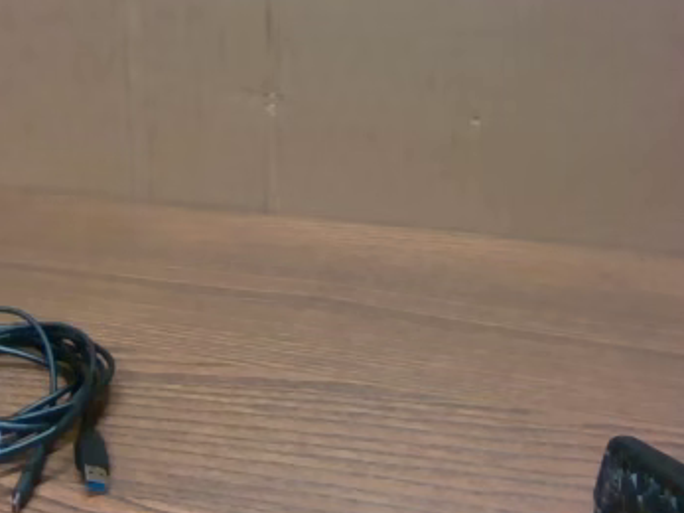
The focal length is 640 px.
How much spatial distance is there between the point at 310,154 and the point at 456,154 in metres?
0.14

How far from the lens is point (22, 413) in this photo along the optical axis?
13.68 inches

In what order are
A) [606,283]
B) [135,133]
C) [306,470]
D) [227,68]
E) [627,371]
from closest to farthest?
[306,470], [627,371], [606,283], [227,68], [135,133]

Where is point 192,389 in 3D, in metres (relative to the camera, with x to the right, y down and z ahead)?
(-0.096, 0.084, 0.403)

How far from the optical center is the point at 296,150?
628mm

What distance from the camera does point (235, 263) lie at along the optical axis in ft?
1.83

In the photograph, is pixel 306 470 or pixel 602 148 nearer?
pixel 306 470

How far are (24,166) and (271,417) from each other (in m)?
0.47

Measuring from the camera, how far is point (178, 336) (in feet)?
1.49

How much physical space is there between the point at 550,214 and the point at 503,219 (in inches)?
1.68

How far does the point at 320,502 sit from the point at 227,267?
0.26 m

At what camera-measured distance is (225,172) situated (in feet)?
2.13

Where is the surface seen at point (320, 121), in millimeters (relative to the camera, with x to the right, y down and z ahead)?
(-22, -130, 611)

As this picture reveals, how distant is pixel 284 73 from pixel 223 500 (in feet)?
1.32

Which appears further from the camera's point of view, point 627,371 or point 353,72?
point 353,72

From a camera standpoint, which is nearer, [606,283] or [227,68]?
[606,283]

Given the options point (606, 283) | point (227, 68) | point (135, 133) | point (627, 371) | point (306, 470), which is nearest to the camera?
point (306, 470)

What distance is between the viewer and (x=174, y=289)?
510 millimetres

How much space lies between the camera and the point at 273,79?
23.68 inches

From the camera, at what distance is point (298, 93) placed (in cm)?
60.3

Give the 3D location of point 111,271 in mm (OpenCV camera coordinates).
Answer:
(-197, 13, 532)

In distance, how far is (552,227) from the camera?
2.040 ft

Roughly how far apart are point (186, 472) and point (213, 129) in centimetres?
38.2
